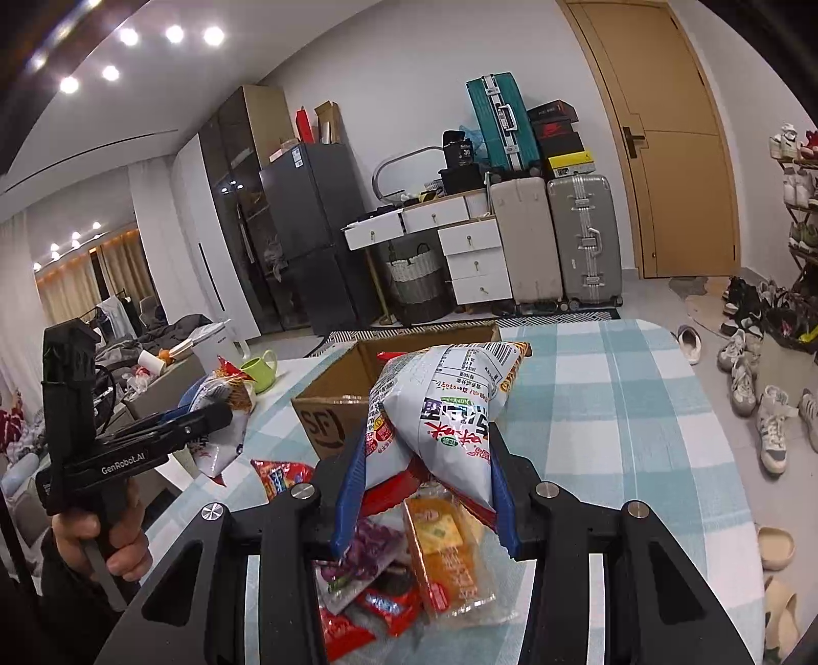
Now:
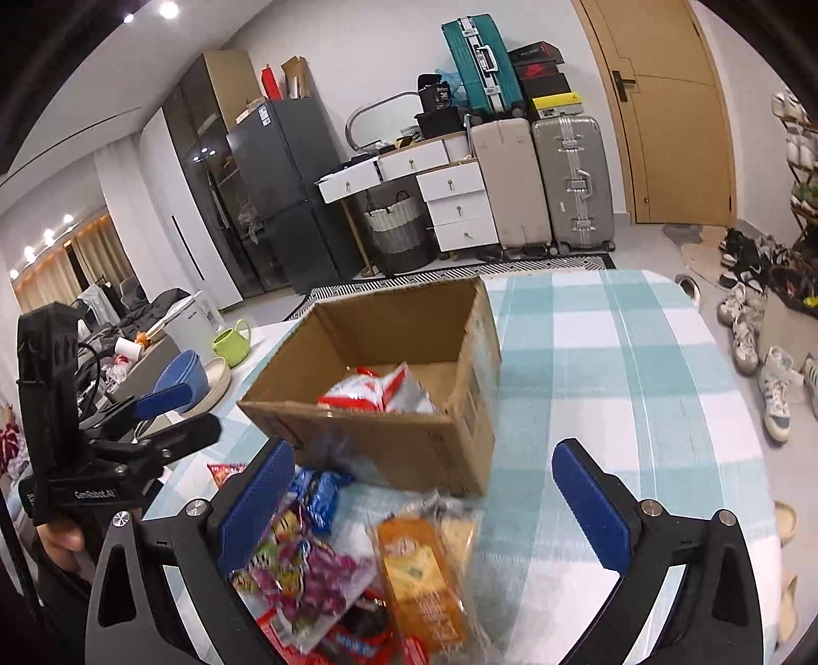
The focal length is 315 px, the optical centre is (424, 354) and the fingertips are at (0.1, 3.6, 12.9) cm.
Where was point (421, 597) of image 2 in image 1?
[443, 551]
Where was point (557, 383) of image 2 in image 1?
[556, 409]
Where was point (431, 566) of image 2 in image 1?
[451, 528]
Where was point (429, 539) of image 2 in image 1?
[450, 510]
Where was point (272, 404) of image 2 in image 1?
[328, 400]
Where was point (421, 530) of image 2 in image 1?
[442, 504]
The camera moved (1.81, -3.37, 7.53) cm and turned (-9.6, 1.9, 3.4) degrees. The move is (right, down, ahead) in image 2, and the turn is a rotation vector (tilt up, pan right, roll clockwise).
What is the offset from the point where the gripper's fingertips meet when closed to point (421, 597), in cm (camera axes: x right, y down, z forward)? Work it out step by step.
Match in image 1: (443, 551)
Lens distortion: too large to triangulate
Depth ≈ 14.6 cm
Right of the camera ≈ -0.2 cm
Down from the camera ≈ 14.4 cm
From the fingertips = (right, down, depth) − fingertips = (-0.2, 14.4, 14.6) − (0.1, 3.6, 12.9) = (-0.3, 10.8, 1.7) cm
If I closed now, would that point be between the fingertips? no
